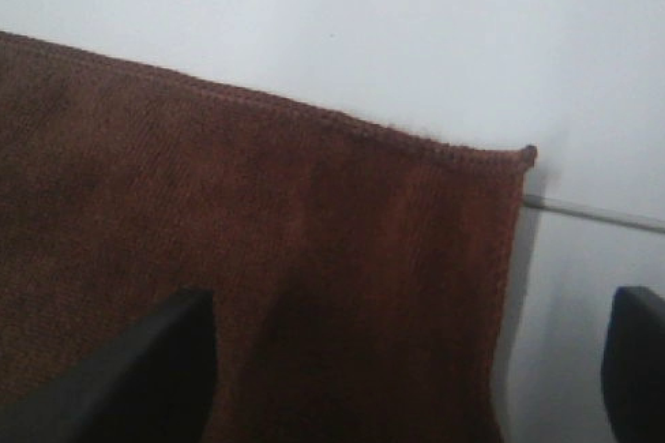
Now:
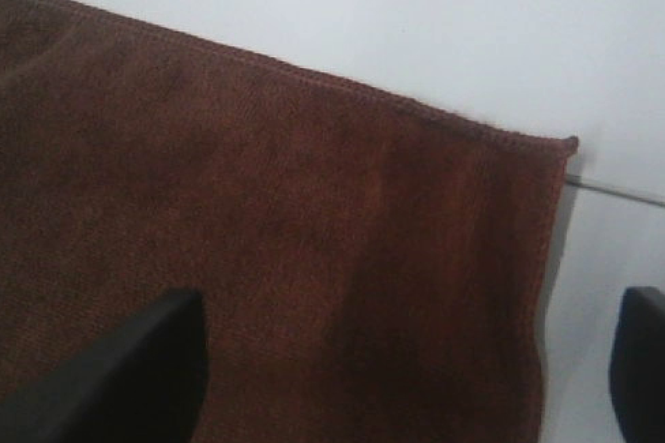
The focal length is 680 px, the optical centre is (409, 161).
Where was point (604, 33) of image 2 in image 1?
[562, 31]
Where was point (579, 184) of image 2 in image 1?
[542, 206]
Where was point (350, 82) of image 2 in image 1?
[268, 98]
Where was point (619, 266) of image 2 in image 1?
[593, 305]
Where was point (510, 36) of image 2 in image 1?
[454, 38]
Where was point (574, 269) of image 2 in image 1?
[538, 311]
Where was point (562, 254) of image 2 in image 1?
[523, 293]
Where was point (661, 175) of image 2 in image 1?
[638, 192]
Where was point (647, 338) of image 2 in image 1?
on the gripper
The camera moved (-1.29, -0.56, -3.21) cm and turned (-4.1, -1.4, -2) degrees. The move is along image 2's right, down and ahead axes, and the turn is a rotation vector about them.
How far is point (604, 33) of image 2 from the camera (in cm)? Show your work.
In image 1: (562, 31)
Lens distortion: small
Without the rotation = (562, 31) rotated by (4.1, 1.4, 2) degrees = (588, -15)
Parallax in y = -15 - 33 = -48 px
Pixels from centre = -15 - 161 = -176 px
Depth = (focal length * move down - pixels from centre * move ahead) / parallax = (680 * (-0.56) - (-176) * (-3.21)) / (-48) = (-380.8 - 564.96) / (-48) = -945.76 / (-48) = 19.7 cm
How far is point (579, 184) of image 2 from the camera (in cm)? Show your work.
In image 1: (542, 206)
Lens distortion: small
Without the rotation = (542, 206) rotated by (4.1, 1.4, 2) degrees = (558, 162)
Parallax in y = 162 - 184 = -22 px
Pixels from centre = 162 - 161 = 1 px
Depth = (focal length * move down - pixels from centre * move ahead) / parallax = (680 * (-0.56) - 1 * (-3.21)) / (-22) = (-380.8 - (-3.21)) / (-22) = -377.59 / (-22) = 17.2 cm
